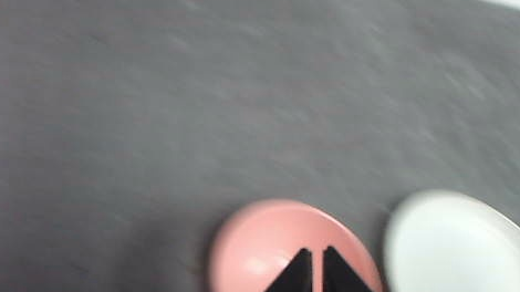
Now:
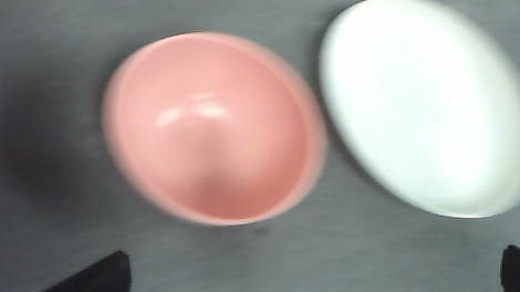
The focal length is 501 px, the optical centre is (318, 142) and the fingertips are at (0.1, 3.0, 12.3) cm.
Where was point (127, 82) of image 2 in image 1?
[236, 238]
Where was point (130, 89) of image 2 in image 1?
[236, 243]
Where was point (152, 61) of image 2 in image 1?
[258, 222]
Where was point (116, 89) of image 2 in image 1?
[226, 242]
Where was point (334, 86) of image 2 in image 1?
[395, 266]
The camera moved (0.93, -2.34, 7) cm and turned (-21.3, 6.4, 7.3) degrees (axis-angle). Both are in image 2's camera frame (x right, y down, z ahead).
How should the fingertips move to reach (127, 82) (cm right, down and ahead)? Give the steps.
Same point in image 1: (236, 238)
Lens distortion: small
Corrected for the turn = (236, 238) rotated by (21.3, -6.4, -7.3) degrees = (179, 64)
Shift in x = 179 - 127 = 52 px
Pixels from centre = 179 - 318 = -139 px
Depth = (focal length * move right - pixels from centre * move ahead) / shift = (501 * 0.93 - (-139) * 7) / 52 = (465.93 - (-973)) / 52 = 1438.93 / 52 = 27.7 cm
Right of the camera = (x - centre x) * depth / focal length = (127 - 318) * 27.7 / 501 = -10.6 cm
Down from the camera = (y - centre y) * depth / focal length = (82 - 142) * 27.7 / 501 = -3.3 cm
From the fingertips = (right, down, depth) - fingertips = (-10.6, -3.3, 27.7) - (0.1, 3.0, 12.3) = (-10.7, -6.3, 15.4) cm
Is that point where the fingertips would close? no
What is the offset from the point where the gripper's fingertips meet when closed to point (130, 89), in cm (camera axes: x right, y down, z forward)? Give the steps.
Same point in image 1: (236, 243)
Lens distortion: small
Corrected for the turn = (236, 243) rotated by (21.3, -6.4, -7.3) degrees = (180, 69)
Shift in x = 180 - 130 = 50 px
Pixels from centre = 180 - 318 = -138 px
Depth = (focal length * move right - pixels from centre * move ahead) / shift = (501 * 0.93 - (-138) * 7) / 50 = (465.93 - (-966)) / 50 = 1431.93 / 50 = 28.6 cm
Right of the camera = (x - centre x) * depth / focal length = (130 - 318) * 28.6 / 501 = -10.7 cm
Down from the camera = (y - centre y) * depth / focal length = (89 - 142) * 28.6 / 501 = -3.0 cm
From the fingertips = (right, down, depth) - fingertips = (-10.7, -3.0, 28.6) - (0.1, 3.0, 12.3) = (-10.8, -6.0, 16.3) cm
Is that point where the fingertips would close? no
